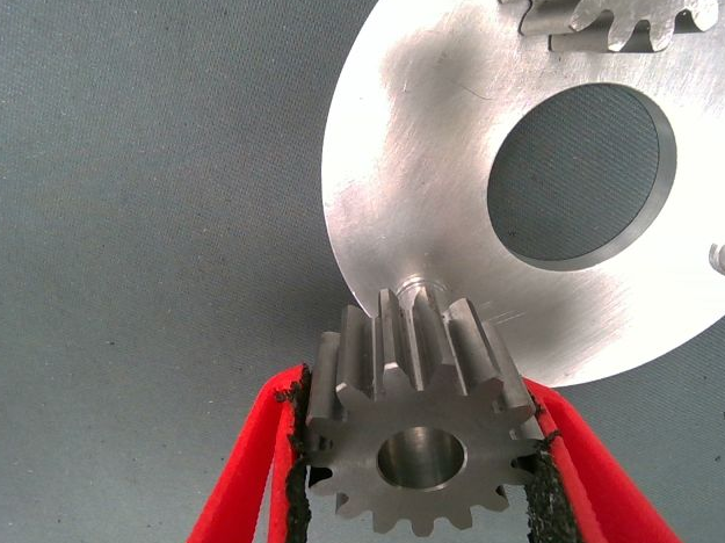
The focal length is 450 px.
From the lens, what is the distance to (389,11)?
9.7cm

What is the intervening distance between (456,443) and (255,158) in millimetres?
83

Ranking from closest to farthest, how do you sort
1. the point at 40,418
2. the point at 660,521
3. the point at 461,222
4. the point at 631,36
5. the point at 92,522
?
the point at 660,521
the point at 631,36
the point at 461,222
the point at 40,418
the point at 92,522

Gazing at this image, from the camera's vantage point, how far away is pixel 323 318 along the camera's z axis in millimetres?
138

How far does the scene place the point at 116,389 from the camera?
0.485 ft

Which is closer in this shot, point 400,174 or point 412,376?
point 412,376

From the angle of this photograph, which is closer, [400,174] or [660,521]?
[660,521]

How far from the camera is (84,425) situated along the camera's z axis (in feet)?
0.51

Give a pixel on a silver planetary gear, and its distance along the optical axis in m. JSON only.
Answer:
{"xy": [415, 441], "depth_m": 0.083}

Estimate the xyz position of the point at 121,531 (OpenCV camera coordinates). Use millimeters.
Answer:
(-97, 105, 179)

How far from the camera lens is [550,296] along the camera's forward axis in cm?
12.9

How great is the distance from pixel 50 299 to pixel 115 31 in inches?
3.09

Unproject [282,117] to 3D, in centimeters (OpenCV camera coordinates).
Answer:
(-2.0, -3.8, 11.3)

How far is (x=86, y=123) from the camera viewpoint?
0.367ft

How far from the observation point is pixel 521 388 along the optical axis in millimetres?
74

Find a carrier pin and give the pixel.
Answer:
(420, 284)

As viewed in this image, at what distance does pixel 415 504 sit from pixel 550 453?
0.03 meters

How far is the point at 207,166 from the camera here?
0.12 m

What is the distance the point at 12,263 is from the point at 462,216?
4.98 inches
